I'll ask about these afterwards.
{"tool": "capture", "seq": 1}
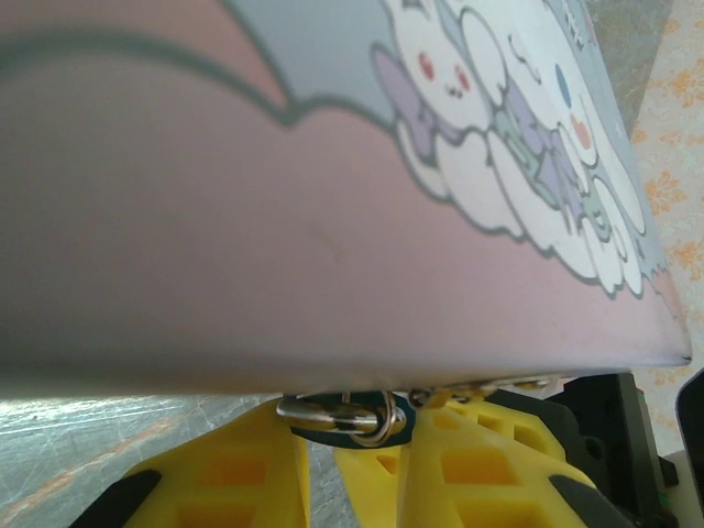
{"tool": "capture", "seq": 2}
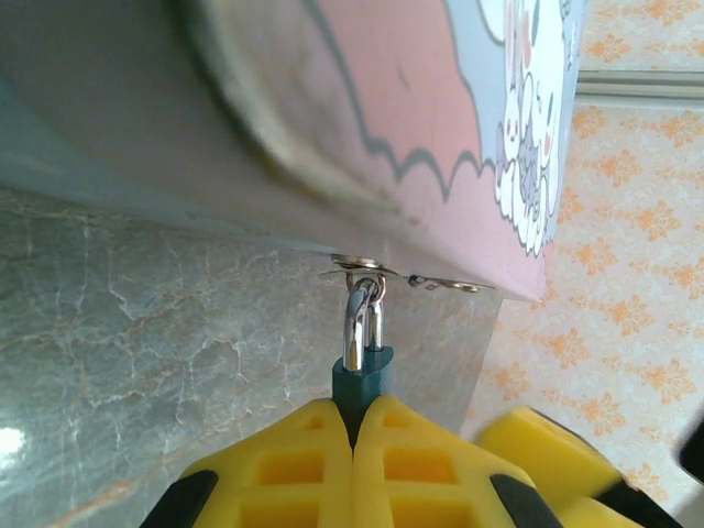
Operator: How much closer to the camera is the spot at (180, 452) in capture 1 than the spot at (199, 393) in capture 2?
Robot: 7.9 centimeters
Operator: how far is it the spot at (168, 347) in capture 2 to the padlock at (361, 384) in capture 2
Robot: Roughly 7.5 centimeters
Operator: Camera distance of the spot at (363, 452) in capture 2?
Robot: Roughly 6.9 centimeters
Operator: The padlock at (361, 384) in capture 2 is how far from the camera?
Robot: Roughly 8.5 centimeters
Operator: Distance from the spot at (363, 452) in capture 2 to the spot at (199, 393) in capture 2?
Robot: Roughly 9.7 centimeters
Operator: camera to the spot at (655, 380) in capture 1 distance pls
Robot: Roughly 55.7 centimeters
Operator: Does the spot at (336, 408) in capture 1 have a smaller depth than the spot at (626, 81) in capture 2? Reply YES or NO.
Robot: YES
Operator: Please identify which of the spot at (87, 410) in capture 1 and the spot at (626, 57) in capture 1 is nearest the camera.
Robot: The spot at (87, 410) in capture 1
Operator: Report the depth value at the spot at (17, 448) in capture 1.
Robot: Roughly 12.9 centimeters
